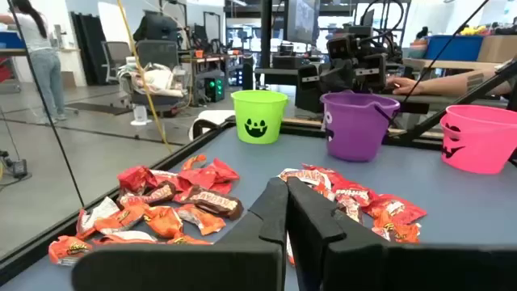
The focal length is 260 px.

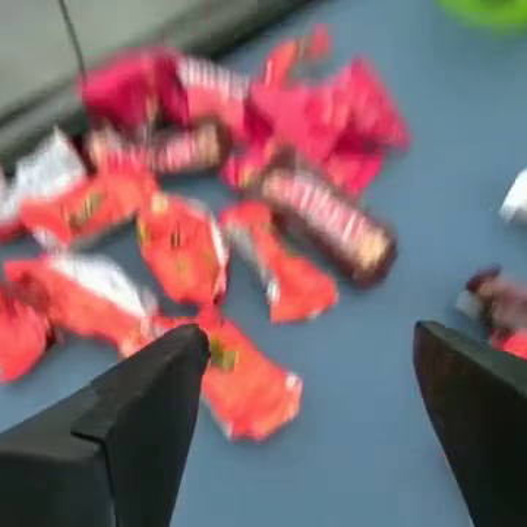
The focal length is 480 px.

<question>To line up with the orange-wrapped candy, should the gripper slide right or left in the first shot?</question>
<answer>left</answer>
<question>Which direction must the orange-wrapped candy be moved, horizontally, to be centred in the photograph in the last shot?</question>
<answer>right</answer>
